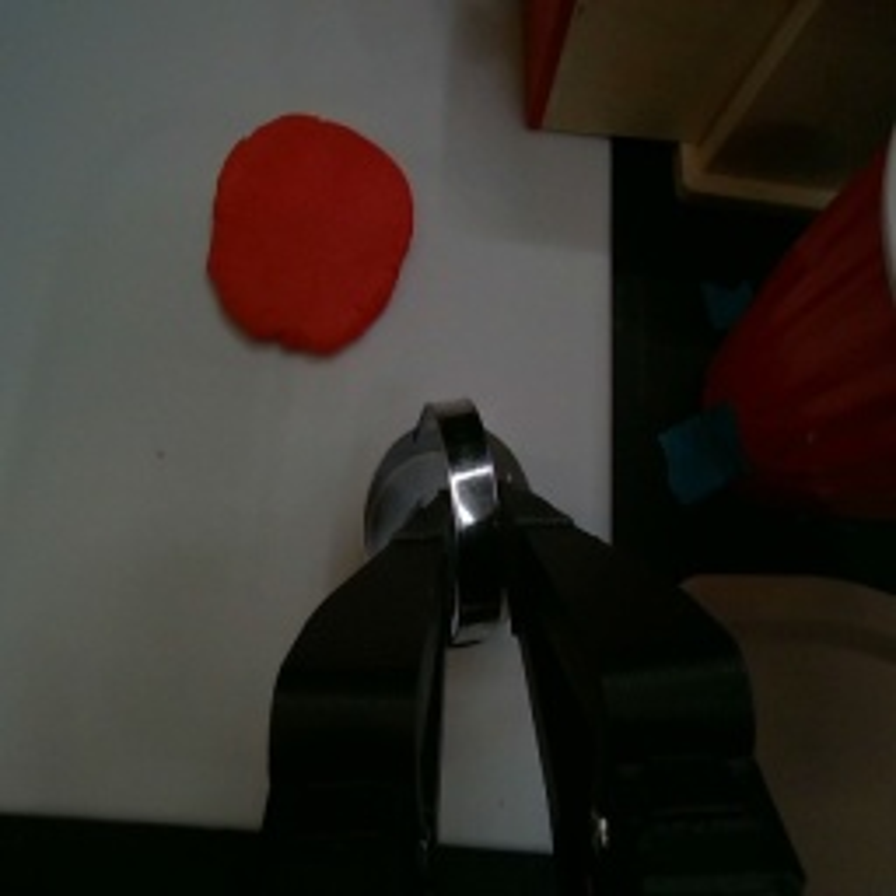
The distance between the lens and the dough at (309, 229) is 22.3 cm.
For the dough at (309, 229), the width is 7.7 cm.
